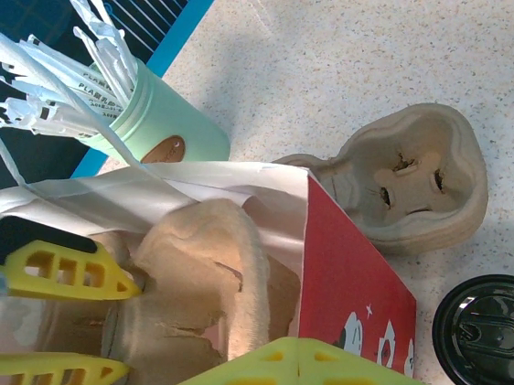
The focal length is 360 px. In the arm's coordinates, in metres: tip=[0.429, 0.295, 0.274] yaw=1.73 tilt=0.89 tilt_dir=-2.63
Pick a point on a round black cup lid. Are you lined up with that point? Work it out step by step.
Round black cup lid: pixel (508, 343)
Going straight down, the gripper lands at: (413, 354)
Offset right in the image ≈ 0.072 m
Offset up in the image ≈ 0.007 m
Image right, in the arm's axes = (cos(yaw), sin(yaw)) = (cos(1.73), sin(1.73)) = (-0.159, 0.987)
Image up, in the arm's axes = (-sin(yaw), cos(yaw)) = (-0.987, -0.159)
Move = offset right × image right + offset up × image up = 0.072 × (-0.159, 0.987) + 0.007 × (-0.987, -0.159) = (-0.018, 0.070) m
Target = tip + move = (0.429, 0.295) + (-0.018, 0.070) = (0.411, 0.365) m
Length of the move = √((-0.018)² + 0.070²) = 0.072 m
Lined up (within 0.02 m)? 0.072 ≥ 0.02, so no
